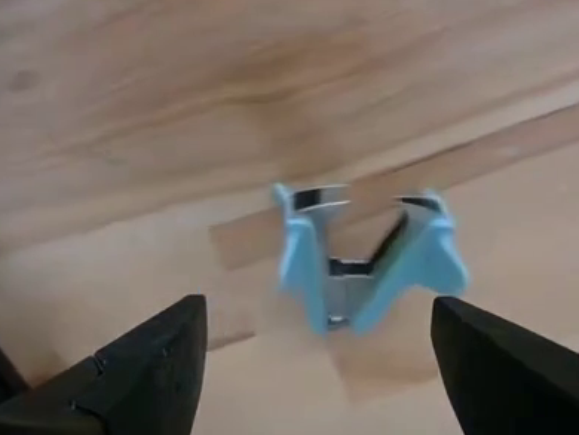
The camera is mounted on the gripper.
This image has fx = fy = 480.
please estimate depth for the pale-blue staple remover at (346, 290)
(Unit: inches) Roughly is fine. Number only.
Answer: 6
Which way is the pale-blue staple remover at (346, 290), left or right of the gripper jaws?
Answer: right
